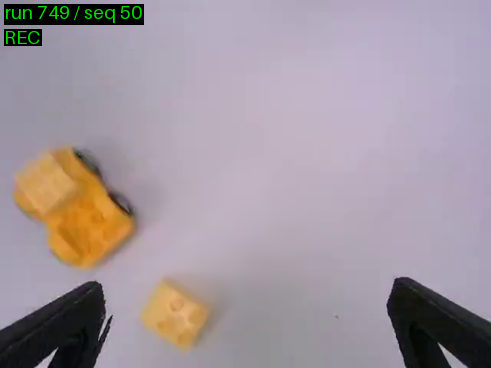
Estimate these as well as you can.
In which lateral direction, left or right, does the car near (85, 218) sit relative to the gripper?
left
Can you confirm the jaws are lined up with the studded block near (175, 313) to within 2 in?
no
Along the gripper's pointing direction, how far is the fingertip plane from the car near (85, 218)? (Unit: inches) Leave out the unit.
5.0
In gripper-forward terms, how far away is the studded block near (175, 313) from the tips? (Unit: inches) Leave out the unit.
3.4
